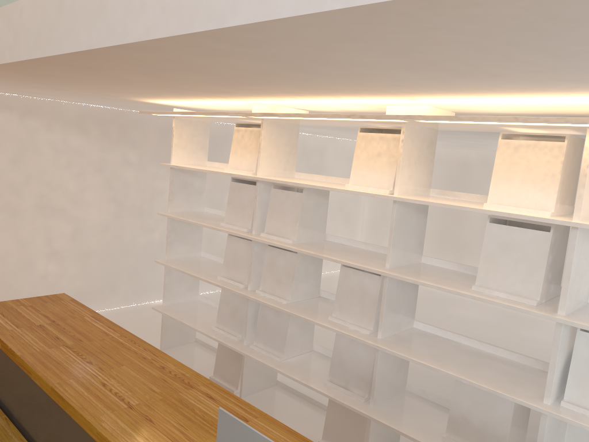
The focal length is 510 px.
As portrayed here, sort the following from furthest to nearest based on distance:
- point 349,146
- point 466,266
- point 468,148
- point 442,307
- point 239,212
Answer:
point 349,146
point 468,148
point 442,307
point 239,212
point 466,266

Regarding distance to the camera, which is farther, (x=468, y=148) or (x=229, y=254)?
(x=468, y=148)

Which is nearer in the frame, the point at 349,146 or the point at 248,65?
the point at 248,65

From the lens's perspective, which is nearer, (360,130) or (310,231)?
(360,130)

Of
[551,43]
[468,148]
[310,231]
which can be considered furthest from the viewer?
[468,148]

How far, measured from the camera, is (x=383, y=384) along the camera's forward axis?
7.90ft

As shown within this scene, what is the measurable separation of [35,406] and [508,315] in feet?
16.4

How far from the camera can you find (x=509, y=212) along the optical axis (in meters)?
1.86

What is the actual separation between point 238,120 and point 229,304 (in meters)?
1.14

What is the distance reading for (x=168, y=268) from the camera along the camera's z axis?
140 inches

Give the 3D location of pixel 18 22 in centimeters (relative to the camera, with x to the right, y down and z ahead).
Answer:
(-104, -75, 192)

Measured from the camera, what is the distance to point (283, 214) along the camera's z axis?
9.12ft

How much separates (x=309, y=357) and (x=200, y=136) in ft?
5.56

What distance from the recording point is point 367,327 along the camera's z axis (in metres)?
2.40

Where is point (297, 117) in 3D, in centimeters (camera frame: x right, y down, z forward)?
(1, -49, 241)

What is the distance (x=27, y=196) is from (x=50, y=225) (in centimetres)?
30

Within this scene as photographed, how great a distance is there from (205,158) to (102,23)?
7.09 feet

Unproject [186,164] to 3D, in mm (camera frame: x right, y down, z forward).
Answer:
(-740, -385, 3500)

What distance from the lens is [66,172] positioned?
167 inches

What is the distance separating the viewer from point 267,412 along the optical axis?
2.88 m

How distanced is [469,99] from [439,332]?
1139 millimetres

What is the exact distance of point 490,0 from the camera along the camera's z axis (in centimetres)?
77

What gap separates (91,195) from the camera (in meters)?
4.42
